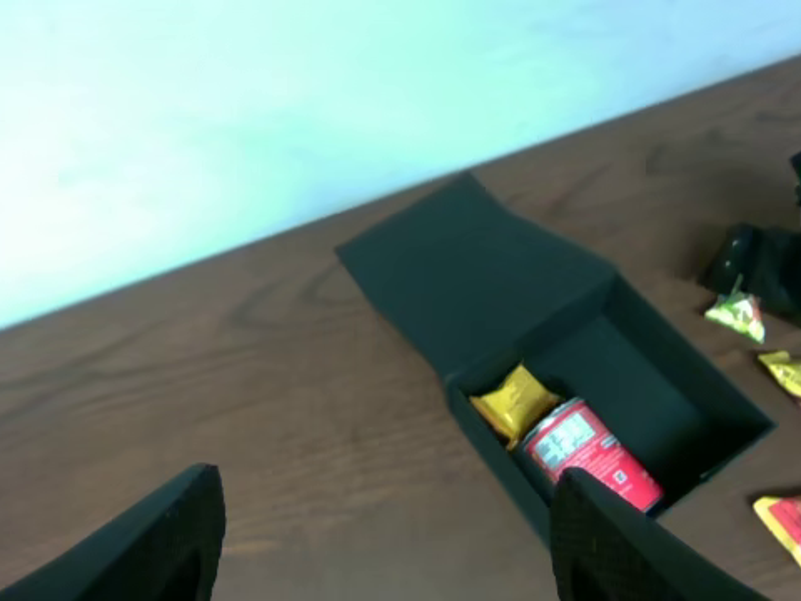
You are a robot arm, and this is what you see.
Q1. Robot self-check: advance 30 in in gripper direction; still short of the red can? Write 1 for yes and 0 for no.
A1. 0

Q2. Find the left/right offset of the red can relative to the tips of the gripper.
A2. 6.2 in right

